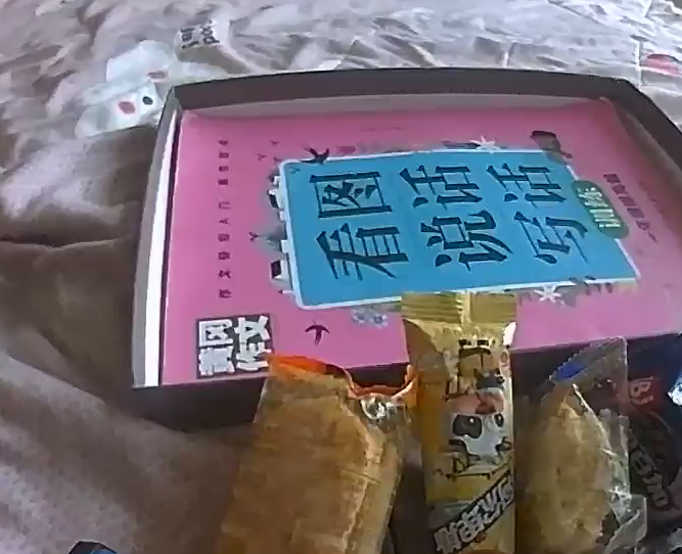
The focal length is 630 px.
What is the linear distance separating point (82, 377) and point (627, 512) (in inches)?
8.15

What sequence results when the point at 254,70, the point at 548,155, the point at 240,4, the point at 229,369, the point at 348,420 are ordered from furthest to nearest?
the point at 240,4 > the point at 254,70 > the point at 548,155 > the point at 229,369 > the point at 348,420

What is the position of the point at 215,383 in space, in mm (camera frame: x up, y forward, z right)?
(-34, 203, -42)

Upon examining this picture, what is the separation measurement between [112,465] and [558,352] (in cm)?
16.1

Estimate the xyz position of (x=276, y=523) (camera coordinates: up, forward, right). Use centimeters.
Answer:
(-6.8, 16.6, -1.9)

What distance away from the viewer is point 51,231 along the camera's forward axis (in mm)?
278

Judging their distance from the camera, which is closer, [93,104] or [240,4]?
[93,104]

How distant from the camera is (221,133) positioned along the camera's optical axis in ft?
1.198

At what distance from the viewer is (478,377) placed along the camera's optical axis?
0.190 metres

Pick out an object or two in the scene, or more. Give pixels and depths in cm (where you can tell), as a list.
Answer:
- orange pack (297,527): 16.4 cm
- yellow bar (470,456): 18.1 cm
- pink book (440,221): 31.1 cm
- shallow dark box (164,221)

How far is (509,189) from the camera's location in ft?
1.095

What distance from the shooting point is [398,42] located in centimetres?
50.3

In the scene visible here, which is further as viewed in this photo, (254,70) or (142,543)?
(254,70)

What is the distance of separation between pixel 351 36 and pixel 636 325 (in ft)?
1.165

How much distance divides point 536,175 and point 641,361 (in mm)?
179

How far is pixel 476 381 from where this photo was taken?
0.190m

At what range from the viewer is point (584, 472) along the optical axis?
173mm

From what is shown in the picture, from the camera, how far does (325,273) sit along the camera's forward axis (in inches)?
11.21
